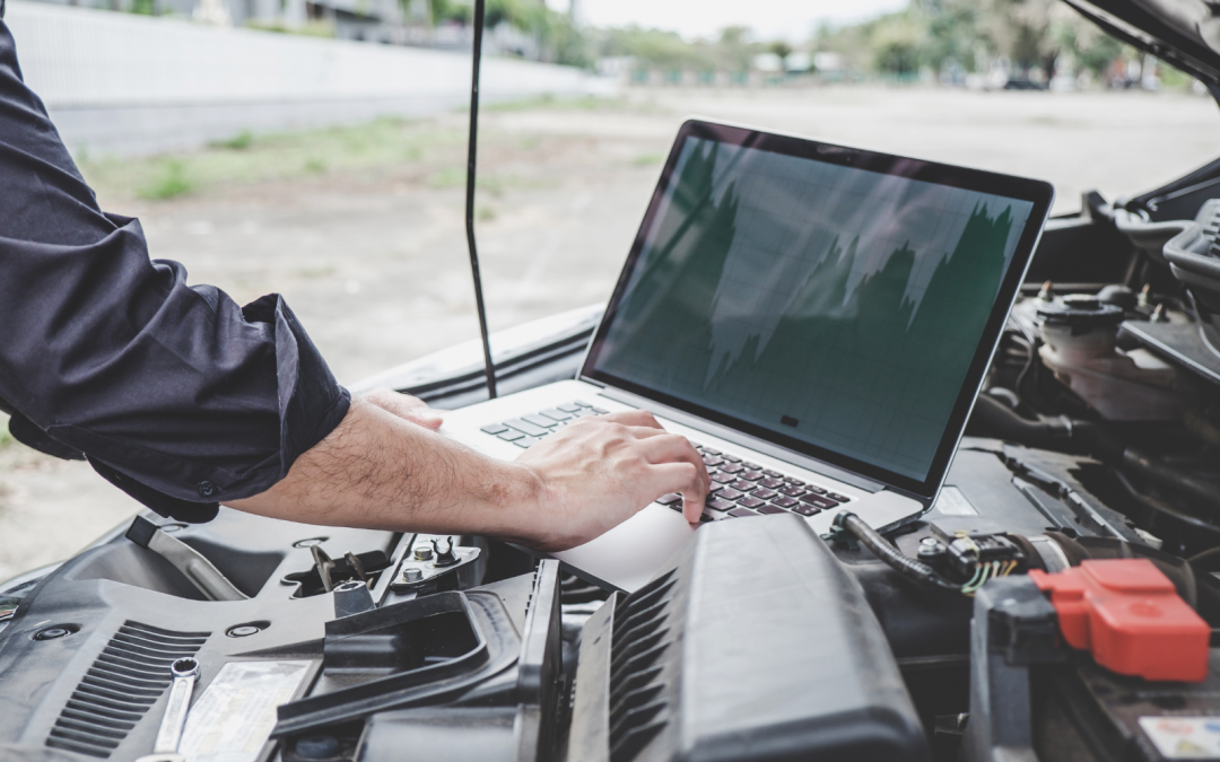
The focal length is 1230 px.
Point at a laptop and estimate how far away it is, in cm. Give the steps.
Position in the image: (792, 334)
Opposite edges: (494, 456), (1046, 183)
Size in pixels = √((1046 - 494)² + (456 - 183)²) = 616 px
Physical size ≈ 43.9 cm
Distance from the camera = focal length × physical size / size in pixels = 1230 × 43.9 / 616 = 87.7 cm
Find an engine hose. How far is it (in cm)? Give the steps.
Position in the image: (1024, 427)
Opposite edges: (970, 417), (1088, 436)
Size in pixels = √((1088 - 970)² + (436 - 417)²) = 120 px
Physical size ≈ 10.0 cm
Distance from the camera = focal length × physical size / size in pixels = 1230 × 10.0 / 120 = 102.5 cm
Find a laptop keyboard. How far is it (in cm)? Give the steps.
Position in the image: (722, 470)
Opposite edges: (485, 426), (851, 499)
Size in pixels = √((851 - 485)² + (499 - 426)²) = 373 px
Physical size ≈ 25.6 cm
Distance from the camera = focal length × physical size / size in pixels = 1230 × 25.6 / 373 = 84.4 cm
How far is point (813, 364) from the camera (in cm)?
87.2
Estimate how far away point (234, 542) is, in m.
0.828
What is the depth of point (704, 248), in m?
0.947
